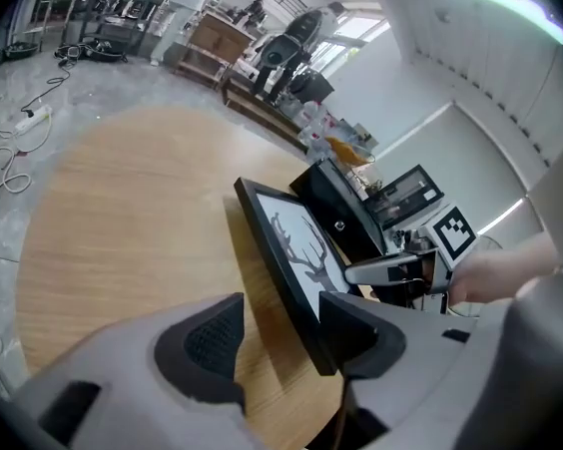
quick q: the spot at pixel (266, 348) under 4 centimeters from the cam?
nope
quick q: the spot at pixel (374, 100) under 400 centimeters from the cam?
yep
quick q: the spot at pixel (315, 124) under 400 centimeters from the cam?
yep
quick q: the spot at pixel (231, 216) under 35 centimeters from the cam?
yep
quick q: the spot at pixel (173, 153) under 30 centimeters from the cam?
yep
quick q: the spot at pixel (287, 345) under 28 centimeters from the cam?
yep
